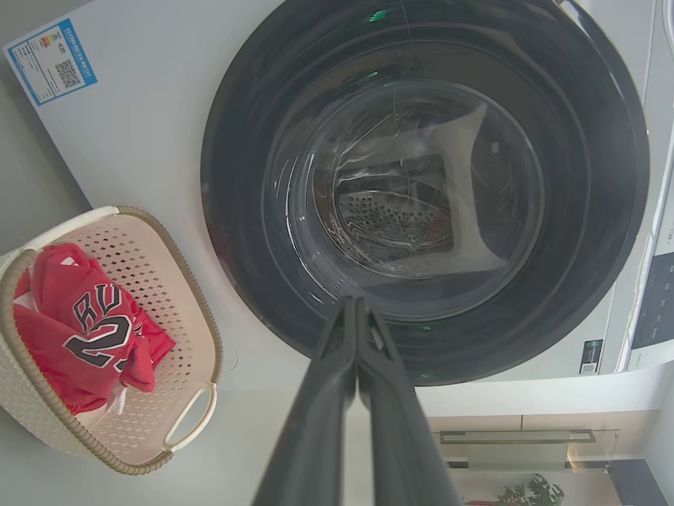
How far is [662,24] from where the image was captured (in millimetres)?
255

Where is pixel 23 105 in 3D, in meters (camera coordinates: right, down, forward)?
(-0.374, -0.177, 0.411)

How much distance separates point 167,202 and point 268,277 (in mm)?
156

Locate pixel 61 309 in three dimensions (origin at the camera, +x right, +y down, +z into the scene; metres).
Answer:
(-0.290, 0.060, 0.361)

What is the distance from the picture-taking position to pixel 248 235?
1.290 feet

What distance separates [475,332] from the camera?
0.408 metres

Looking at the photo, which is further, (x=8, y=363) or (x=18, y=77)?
(x=18, y=77)

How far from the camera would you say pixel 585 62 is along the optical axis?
0.906 ft

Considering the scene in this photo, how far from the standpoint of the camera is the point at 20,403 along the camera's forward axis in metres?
0.304

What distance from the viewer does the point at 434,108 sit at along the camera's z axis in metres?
0.340

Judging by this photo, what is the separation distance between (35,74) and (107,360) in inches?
12.78

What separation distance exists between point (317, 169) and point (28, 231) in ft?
1.138

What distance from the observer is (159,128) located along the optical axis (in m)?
0.387

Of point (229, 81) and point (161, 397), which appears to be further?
point (161, 397)

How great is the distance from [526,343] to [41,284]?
554 mm

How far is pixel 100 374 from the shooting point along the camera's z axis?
33.3cm

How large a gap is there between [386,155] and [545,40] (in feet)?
0.560

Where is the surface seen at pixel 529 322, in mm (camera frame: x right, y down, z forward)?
(221, 80, 380)

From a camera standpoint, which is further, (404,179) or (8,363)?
(404,179)

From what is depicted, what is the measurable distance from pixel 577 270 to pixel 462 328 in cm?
14.1

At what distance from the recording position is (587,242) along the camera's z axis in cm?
33.9
